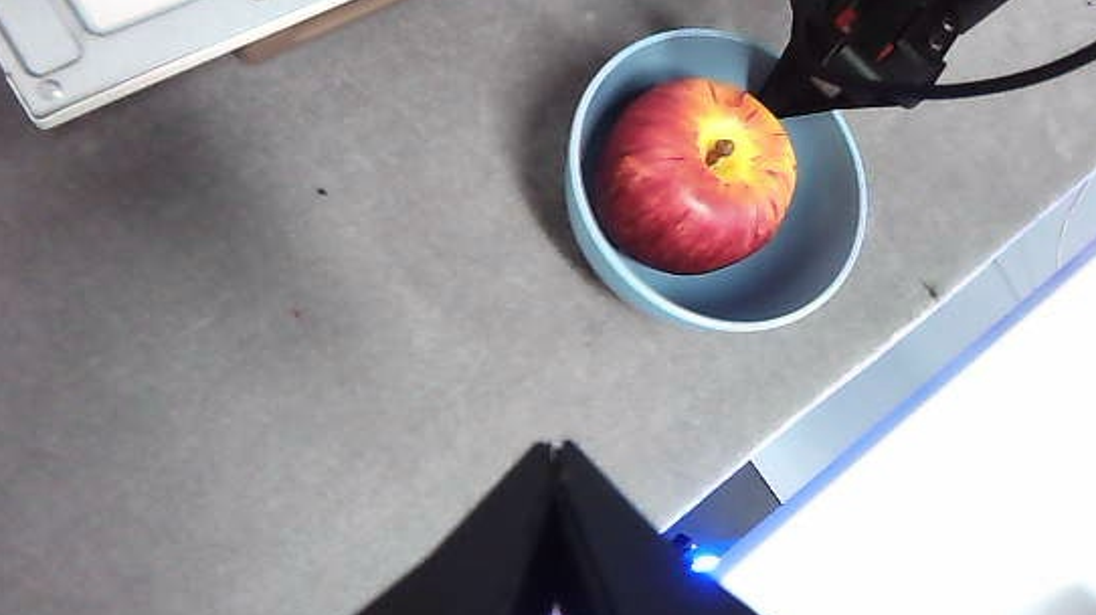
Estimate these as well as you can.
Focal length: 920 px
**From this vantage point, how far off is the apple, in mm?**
About 333 millimeters

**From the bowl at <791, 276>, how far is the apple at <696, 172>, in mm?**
About 61 millimeters

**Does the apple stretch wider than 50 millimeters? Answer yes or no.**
Yes

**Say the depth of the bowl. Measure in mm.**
About 358 millimeters

